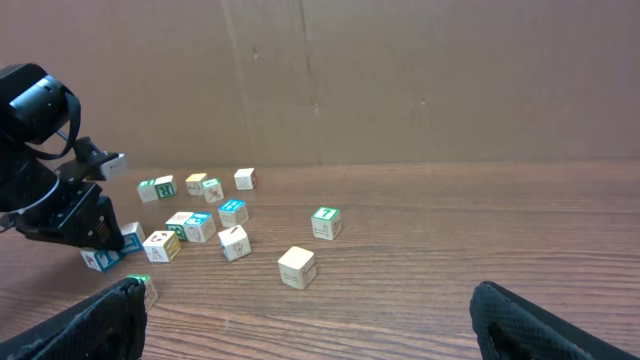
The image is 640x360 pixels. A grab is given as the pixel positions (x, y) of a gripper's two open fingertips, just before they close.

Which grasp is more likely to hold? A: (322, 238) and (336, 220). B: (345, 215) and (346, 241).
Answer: A

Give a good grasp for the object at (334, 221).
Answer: [[310, 225], [345, 232]]

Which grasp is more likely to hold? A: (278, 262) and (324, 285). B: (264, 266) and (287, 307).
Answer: A

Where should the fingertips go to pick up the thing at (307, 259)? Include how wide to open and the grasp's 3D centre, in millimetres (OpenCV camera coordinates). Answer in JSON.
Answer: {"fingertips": [[269, 277], [328, 268]], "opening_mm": 66, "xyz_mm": [-20, 106, 365]}

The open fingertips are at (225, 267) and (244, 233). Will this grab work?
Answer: Yes

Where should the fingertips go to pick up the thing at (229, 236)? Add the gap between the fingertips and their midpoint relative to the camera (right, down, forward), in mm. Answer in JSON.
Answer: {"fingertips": [[215, 257], [255, 241]], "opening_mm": 53, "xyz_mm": [-105, 91, 420]}

